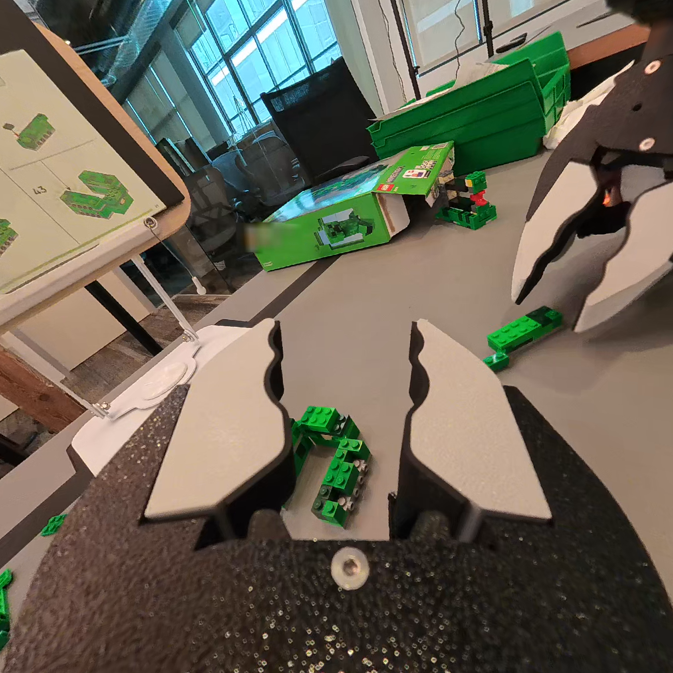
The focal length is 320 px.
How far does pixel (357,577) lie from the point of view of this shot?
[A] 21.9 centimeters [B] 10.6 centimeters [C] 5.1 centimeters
[C]
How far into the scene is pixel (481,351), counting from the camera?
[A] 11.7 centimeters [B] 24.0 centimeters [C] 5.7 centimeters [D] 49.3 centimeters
[B]
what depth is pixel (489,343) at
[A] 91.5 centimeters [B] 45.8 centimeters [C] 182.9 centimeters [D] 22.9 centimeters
[D]
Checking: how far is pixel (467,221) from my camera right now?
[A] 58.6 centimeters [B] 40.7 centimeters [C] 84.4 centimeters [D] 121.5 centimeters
[B]
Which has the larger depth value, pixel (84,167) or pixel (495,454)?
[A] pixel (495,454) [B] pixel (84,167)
[B]
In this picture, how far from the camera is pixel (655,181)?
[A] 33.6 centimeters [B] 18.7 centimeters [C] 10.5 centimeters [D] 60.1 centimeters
[B]
